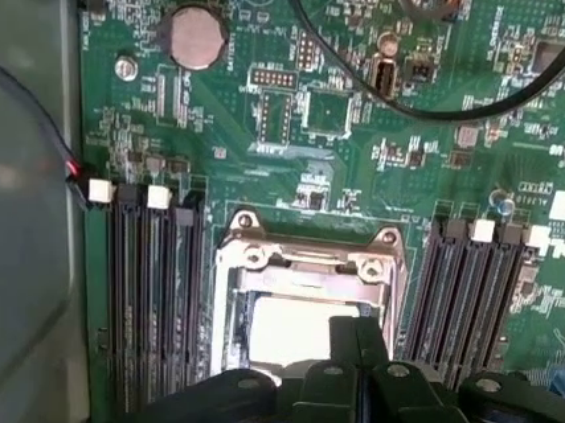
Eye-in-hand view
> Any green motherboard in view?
Yep.
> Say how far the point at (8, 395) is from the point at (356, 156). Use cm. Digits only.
14.3
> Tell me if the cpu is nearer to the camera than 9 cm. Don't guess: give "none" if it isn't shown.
Nope.
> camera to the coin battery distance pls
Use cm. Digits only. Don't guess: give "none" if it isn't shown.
17.5
